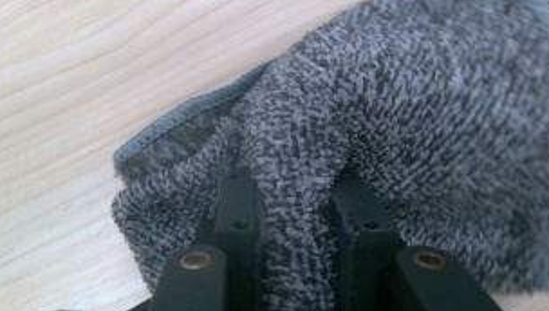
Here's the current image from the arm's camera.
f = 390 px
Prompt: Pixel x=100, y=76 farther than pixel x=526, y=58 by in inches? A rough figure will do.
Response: Roughly 3 inches.

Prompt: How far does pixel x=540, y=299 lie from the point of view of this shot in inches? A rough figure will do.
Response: Roughly 5 inches.

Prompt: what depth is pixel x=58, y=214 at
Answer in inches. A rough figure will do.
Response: Roughly 6 inches.

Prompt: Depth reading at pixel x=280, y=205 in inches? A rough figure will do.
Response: Roughly 3 inches.

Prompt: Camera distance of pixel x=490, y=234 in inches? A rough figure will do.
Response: Roughly 4 inches.

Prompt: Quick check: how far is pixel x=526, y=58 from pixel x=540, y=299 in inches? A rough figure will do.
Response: Roughly 3 inches.

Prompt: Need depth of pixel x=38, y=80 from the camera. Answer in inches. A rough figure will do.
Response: Roughly 6 inches.

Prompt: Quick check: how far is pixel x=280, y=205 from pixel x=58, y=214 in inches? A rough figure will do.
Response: Roughly 4 inches.

